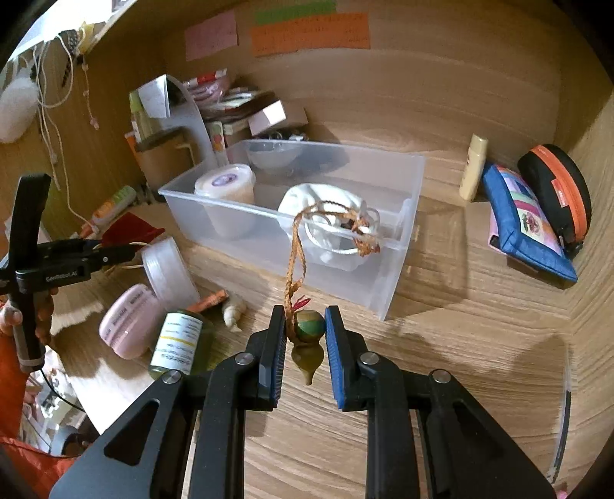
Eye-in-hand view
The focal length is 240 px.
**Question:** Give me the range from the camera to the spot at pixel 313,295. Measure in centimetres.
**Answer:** 20.2 centimetres

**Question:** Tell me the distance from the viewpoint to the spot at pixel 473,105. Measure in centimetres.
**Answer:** 22.6 centimetres

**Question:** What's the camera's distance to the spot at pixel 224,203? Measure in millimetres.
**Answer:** 180 millimetres

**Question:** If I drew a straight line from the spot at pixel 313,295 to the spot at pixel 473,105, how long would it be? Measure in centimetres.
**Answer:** 35.0 centimetres

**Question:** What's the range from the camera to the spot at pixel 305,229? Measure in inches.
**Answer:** 6.1 inches

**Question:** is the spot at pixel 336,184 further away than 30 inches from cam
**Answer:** no

